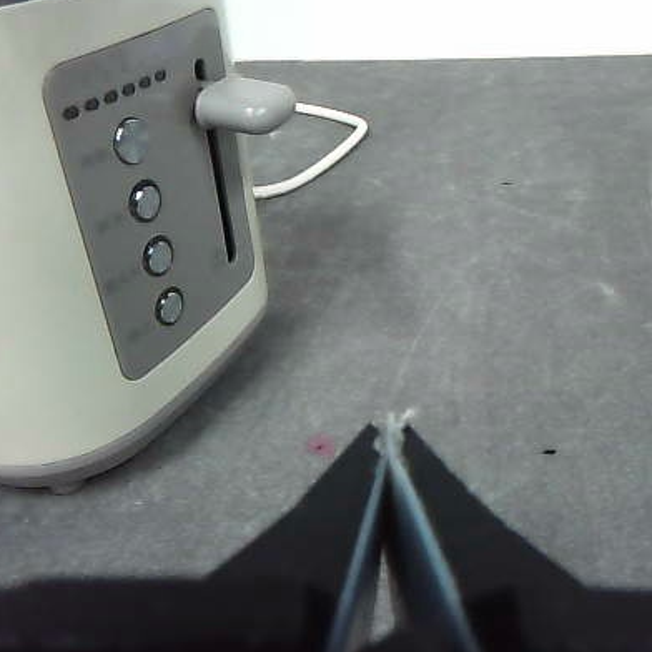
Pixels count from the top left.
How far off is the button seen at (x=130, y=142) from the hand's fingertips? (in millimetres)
152 mm

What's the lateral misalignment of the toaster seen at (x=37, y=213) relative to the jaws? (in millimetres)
Left: 103 mm

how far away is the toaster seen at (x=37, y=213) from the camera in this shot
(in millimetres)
214 mm

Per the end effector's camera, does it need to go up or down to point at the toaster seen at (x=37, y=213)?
Up

